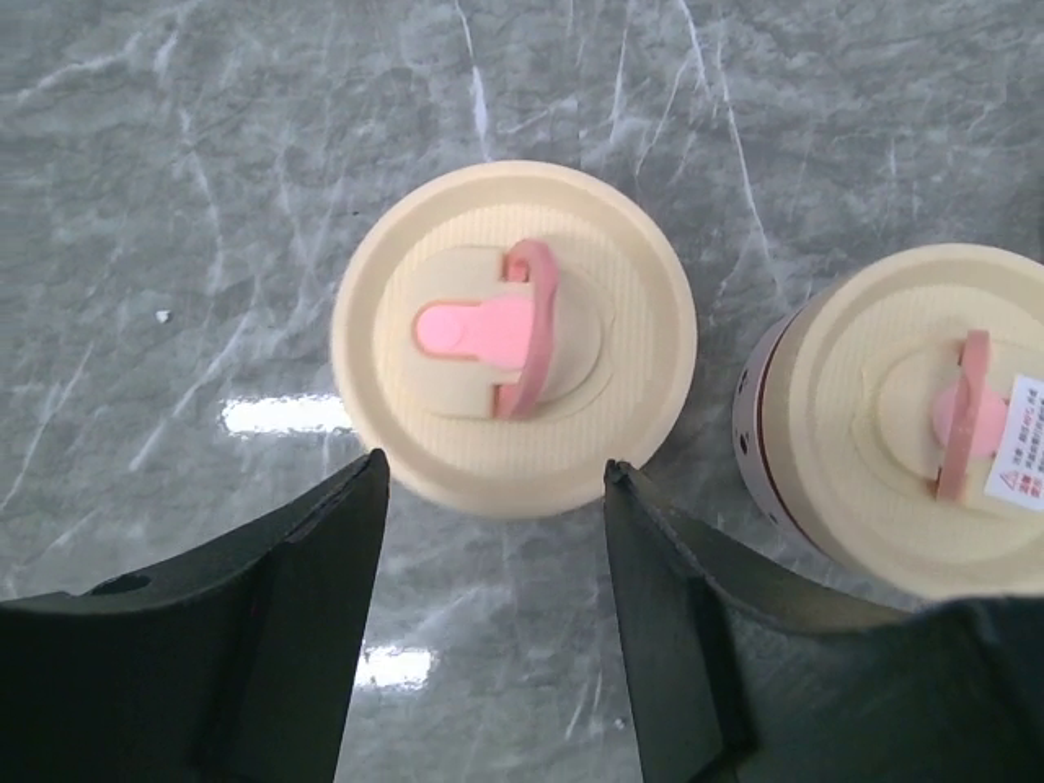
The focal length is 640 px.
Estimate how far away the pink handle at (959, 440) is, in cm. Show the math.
Real size ≈ 5.4 cm
Opposite edges: (948, 500), (980, 332)
Size in pixels = √((980 - 948)² + (500 - 332)²) = 171 px
Distance = focal length · real size / size in pixels = 640 · 5.4 / 171 = 20.2 cm
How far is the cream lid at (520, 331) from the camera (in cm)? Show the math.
Real size ≈ 11.3 cm
Opposite edges: (366, 444), (659, 232)
Size in pixels = √((659 - 366)² + (444 - 232)²) = 362 px
Distance = focal length · real size / size in pixels = 640 · 11.3 / 362 = 20.0 cm
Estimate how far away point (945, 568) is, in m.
0.201
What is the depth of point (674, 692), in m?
0.081
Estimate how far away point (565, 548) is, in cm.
26.4
